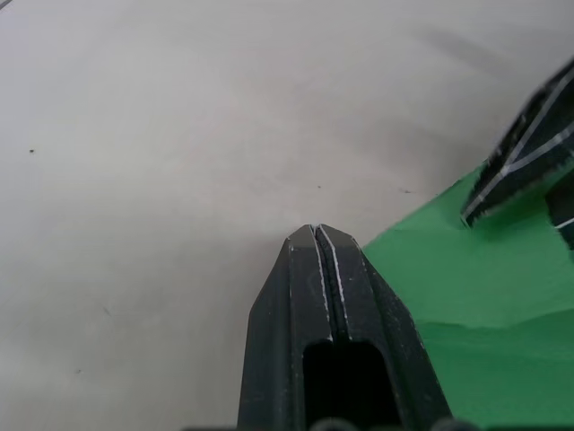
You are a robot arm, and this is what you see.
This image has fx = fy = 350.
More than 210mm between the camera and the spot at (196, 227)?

No

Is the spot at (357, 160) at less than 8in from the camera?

Yes

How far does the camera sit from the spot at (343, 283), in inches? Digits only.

2.6

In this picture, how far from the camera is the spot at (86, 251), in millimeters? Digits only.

100

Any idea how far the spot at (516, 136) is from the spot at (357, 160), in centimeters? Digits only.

4.5

